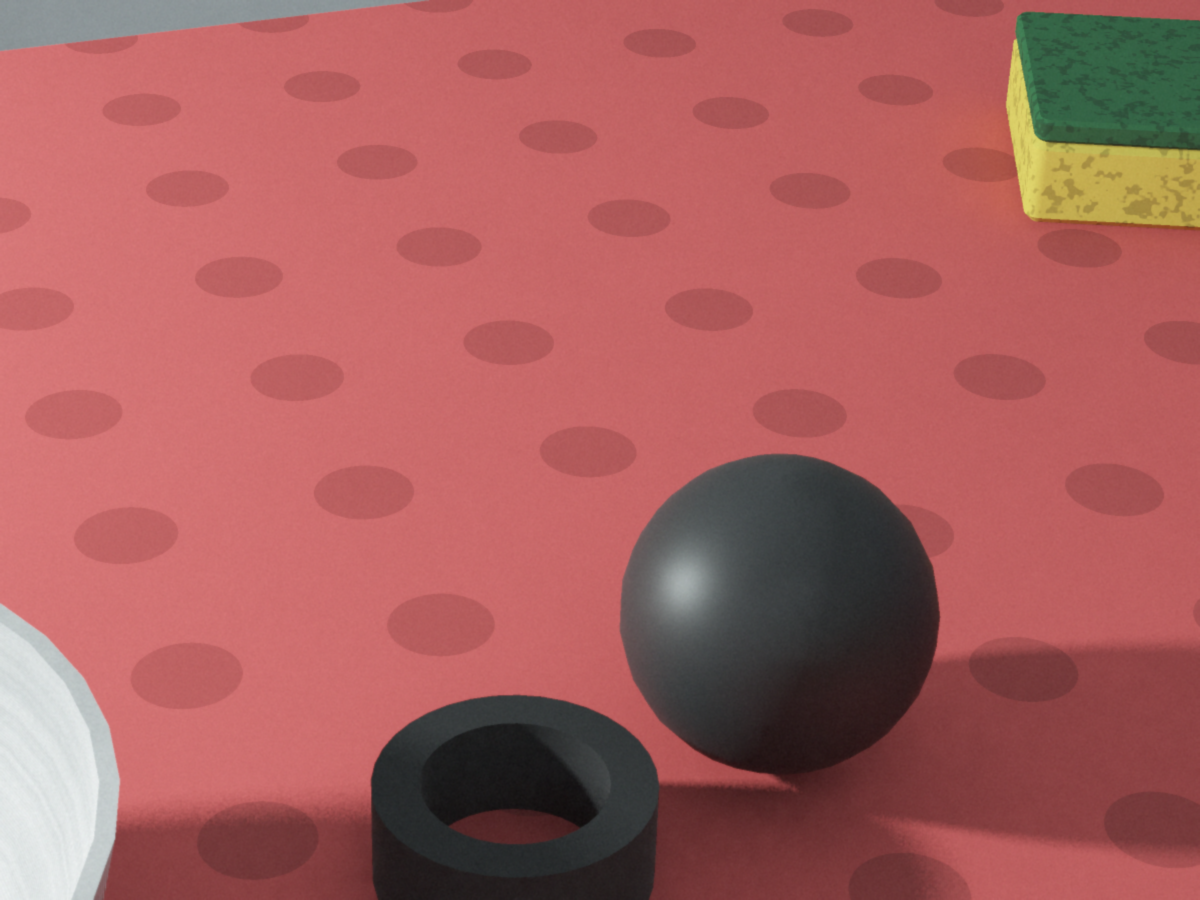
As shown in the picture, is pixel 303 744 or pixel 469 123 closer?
pixel 303 744

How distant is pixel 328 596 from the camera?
1.707ft

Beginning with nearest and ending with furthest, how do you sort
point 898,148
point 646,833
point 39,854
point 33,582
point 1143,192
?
point 39,854 < point 646,833 < point 33,582 < point 1143,192 < point 898,148

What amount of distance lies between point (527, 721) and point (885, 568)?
0.067 metres

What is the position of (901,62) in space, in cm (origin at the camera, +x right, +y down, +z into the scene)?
(8.6, -11.0, 75.3)

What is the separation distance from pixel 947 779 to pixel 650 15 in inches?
14.04

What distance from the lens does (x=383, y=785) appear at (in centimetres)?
44.1

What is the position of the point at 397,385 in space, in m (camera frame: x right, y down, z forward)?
(-0.045, -0.014, 0.591)

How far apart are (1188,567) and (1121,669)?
0.133 feet

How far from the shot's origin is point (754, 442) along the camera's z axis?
575 millimetres

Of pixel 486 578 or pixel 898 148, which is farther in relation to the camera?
pixel 898 148

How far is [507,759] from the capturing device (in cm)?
46.1

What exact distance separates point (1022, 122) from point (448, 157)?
149 mm

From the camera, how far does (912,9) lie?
0.787 m

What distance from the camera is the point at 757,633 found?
1.453 ft

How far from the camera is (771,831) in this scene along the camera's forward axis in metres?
0.464

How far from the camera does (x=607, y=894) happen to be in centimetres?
43.2
